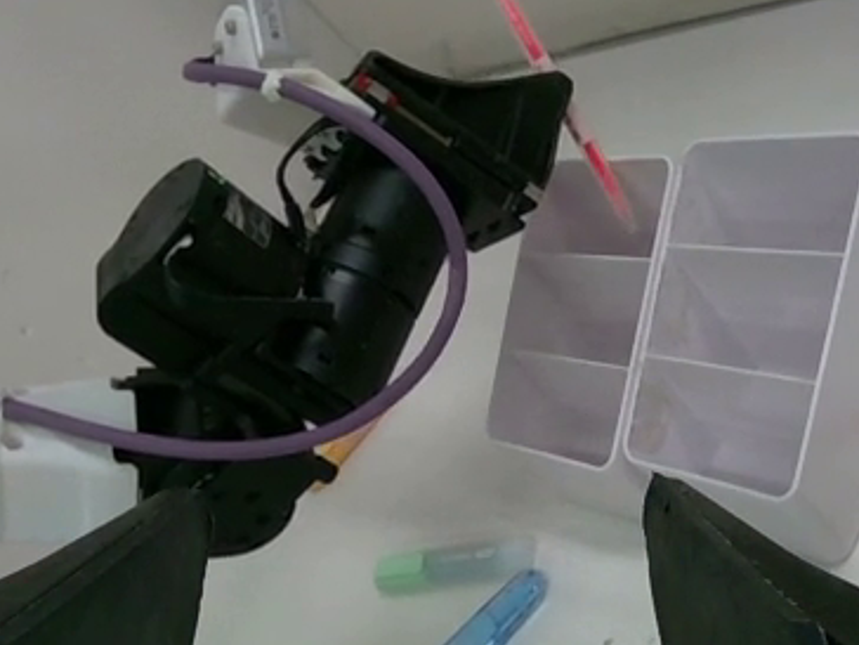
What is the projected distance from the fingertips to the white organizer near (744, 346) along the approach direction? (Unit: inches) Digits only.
9.9
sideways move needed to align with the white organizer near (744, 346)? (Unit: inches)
6.3 right
